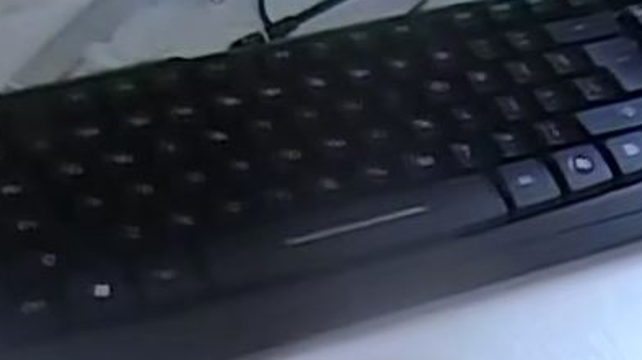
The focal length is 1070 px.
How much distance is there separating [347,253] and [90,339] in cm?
9.6

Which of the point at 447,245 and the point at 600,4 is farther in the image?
the point at 600,4

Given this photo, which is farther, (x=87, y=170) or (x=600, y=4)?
(x=600, y=4)

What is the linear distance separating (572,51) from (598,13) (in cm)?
3.3

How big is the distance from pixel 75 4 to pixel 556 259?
265mm

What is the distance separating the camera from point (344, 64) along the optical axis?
0.458 m

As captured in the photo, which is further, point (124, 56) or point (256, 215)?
point (124, 56)

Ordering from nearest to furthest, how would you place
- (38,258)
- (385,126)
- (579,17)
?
(38,258) < (385,126) < (579,17)

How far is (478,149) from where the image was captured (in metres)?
0.416

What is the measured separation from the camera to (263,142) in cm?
42.4

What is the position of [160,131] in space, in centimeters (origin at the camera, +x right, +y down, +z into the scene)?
(-6.2, -1.9, 42.8)

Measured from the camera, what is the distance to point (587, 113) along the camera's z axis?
43.0cm

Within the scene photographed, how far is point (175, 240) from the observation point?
391 mm

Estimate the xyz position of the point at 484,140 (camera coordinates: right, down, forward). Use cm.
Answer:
(6.5, -1.6, 41.9)

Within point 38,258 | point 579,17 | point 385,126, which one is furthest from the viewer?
point 579,17

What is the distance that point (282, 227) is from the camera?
1.304 ft

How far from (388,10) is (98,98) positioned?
154 millimetres

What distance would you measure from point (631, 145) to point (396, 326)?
122 mm

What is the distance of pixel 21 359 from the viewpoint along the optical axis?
367mm

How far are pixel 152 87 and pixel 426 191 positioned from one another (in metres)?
0.122

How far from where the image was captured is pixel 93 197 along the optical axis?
1.322 feet

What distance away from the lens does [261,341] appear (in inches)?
15.05

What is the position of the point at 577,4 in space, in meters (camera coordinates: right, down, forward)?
(0.116, -0.080, 0.482)
